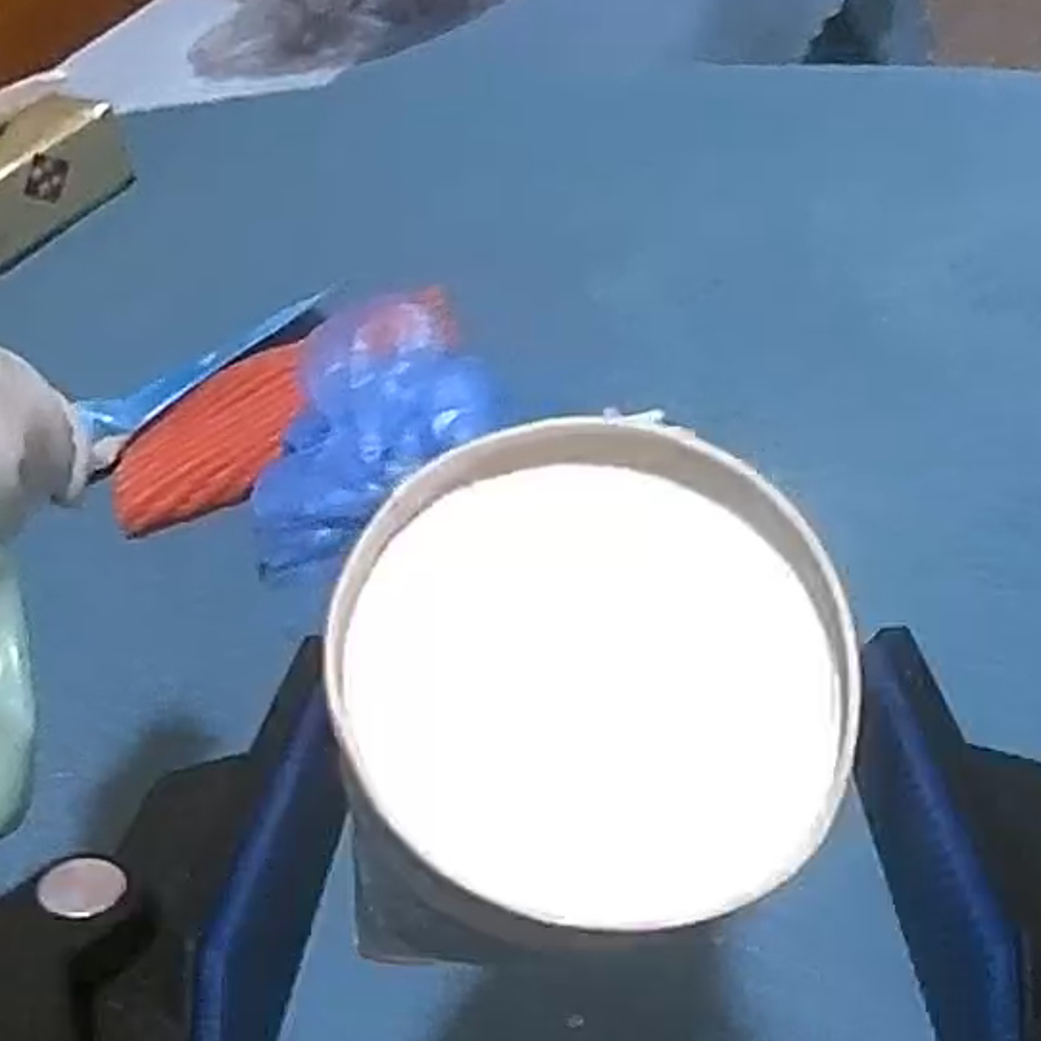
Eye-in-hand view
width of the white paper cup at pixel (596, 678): 0.052 m
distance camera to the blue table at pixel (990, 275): 0.403 m
